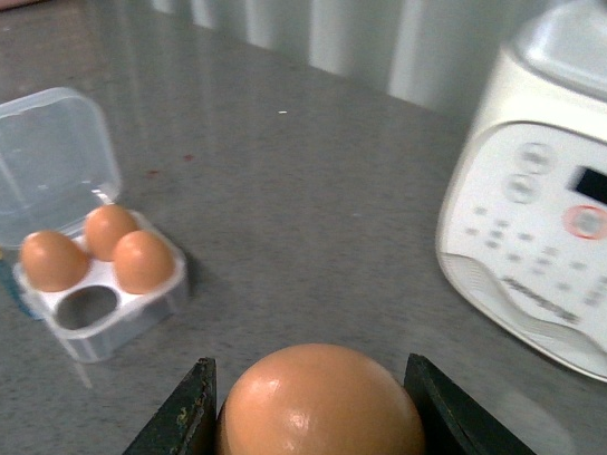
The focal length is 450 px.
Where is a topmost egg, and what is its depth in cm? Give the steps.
Position in the image: (109, 222)
Edge pixels: (89, 250), (123, 208)
Span in the image = sqrt((123 - 89)**2 + (250 - 208)**2) = 54 px
True span ~ 3.9 cm
Depth = focal length * true span / span in the image = 450 * 3.9 / 54 = 32.5 cm
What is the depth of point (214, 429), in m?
0.092
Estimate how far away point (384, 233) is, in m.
0.385
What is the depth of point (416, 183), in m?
0.439
